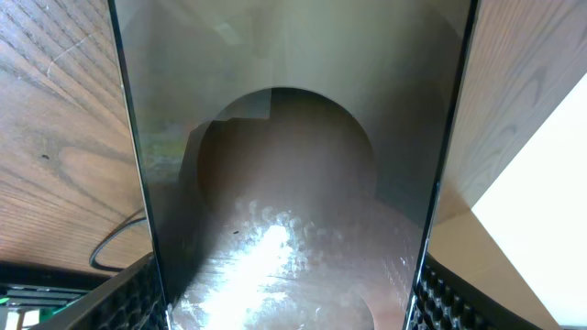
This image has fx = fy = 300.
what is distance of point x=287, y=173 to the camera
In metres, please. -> I'd estimate 0.076 metres.
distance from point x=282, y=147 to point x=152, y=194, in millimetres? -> approx 36 millimetres
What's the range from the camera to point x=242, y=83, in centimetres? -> Roughly 6.8 centimetres from the viewpoint.
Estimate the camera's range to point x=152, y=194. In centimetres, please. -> I'd say 7.8 centimetres.
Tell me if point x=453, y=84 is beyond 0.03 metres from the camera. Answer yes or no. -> Yes.
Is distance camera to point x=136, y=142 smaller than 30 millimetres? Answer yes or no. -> No.
